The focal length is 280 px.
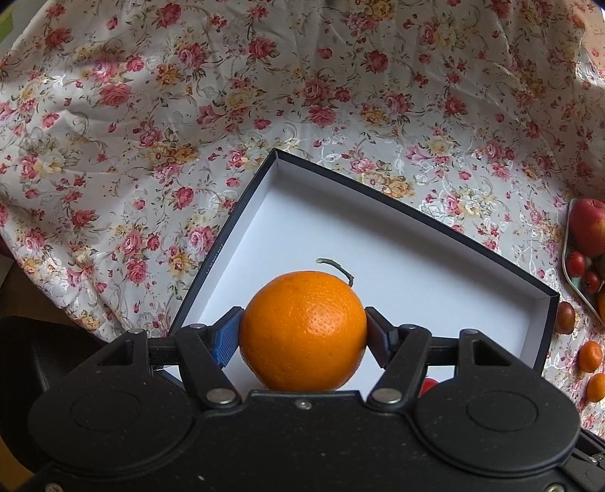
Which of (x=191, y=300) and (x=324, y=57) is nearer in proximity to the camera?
(x=191, y=300)

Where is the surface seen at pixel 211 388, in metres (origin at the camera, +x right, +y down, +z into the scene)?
(-0.024, 0.035, 0.061)

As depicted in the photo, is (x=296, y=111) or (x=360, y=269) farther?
(x=296, y=111)

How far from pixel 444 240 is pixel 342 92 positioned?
7.25 inches

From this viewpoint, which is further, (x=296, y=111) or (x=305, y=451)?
(x=296, y=111)

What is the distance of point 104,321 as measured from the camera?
267 mm

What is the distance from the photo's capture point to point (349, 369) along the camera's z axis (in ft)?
0.373

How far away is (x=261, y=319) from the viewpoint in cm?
11.6

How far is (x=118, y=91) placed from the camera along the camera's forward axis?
0.578 ft

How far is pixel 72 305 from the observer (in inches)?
9.18

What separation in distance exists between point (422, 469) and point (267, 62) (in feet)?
0.952

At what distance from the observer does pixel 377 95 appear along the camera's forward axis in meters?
0.269

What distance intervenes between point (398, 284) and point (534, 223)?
21.3 cm

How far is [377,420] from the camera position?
0.052m

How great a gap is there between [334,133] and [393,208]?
0.393 feet

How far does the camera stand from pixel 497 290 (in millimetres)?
235

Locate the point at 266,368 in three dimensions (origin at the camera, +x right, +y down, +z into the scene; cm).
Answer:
(-1.6, 5.2, 11.2)

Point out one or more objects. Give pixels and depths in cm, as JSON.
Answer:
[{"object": "large orange", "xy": [303, 330], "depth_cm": 10.9}]
